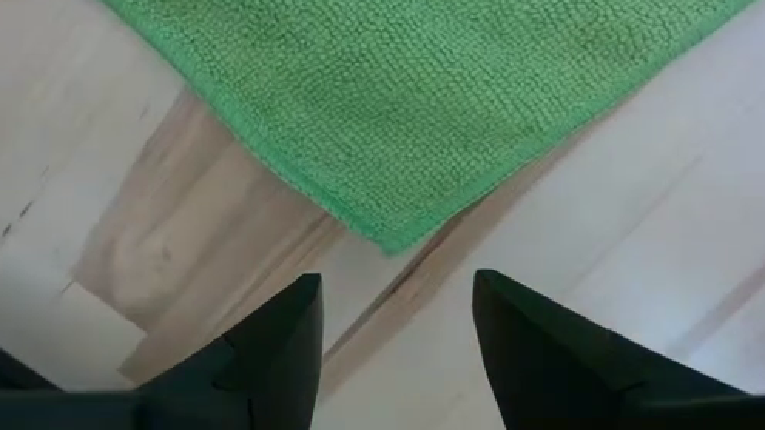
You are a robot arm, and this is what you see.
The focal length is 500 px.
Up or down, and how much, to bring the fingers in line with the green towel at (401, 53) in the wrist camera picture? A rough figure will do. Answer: Up: 49 millimetres
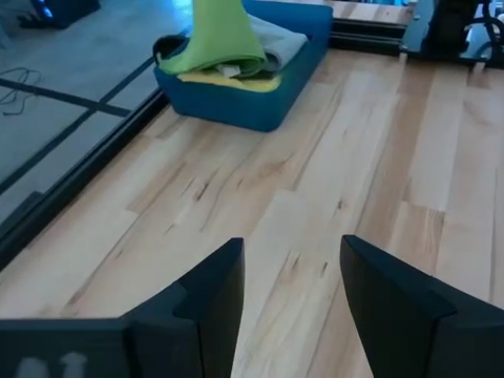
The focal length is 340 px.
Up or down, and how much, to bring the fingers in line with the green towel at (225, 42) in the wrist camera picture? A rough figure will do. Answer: Up: 85 millimetres
